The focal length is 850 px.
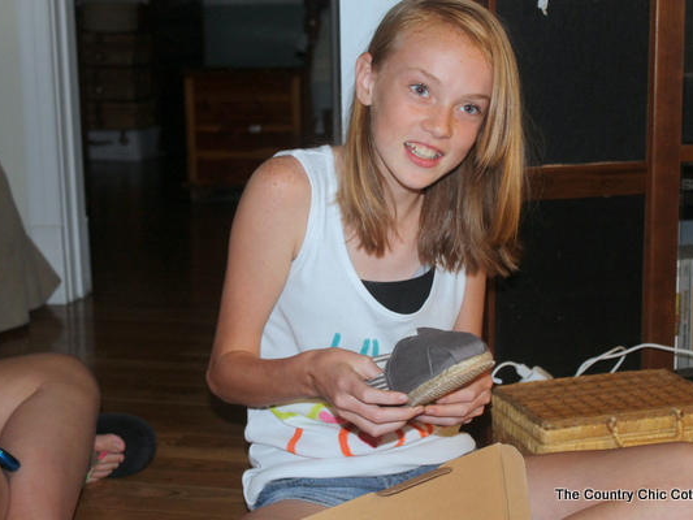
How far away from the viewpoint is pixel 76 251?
117 inches

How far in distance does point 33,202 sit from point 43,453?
1937 mm

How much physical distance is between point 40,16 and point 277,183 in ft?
6.77

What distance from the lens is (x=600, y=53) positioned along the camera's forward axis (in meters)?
1.51

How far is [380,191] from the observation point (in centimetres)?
116

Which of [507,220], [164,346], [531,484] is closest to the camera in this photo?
[531,484]

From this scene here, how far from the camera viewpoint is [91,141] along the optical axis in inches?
277

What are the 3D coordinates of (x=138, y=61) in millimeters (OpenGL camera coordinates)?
(-1666, 1588, -6825)

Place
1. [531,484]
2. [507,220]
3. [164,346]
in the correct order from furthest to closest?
[164,346], [507,220], [531,484]

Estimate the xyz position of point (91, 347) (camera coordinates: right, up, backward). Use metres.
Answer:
(-0.73, -0.25, -2.44)

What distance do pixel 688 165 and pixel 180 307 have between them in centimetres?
176

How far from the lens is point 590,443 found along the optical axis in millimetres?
1272

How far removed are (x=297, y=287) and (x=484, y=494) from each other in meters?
0.36

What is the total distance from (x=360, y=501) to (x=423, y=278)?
0.41m

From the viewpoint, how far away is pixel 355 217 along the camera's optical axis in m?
1.13

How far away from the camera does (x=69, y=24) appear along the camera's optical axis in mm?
2911

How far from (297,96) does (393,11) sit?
3.95 meters

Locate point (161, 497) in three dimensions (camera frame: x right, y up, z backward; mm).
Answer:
(-337, -433, -1556)

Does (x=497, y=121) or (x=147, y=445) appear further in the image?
(x=147, y=445)

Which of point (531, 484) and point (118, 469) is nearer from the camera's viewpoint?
point (531, 484)

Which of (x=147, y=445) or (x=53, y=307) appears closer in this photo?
(x=147, y=445)

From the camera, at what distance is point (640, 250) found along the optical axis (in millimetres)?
1590

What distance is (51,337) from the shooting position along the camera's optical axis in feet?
8.33
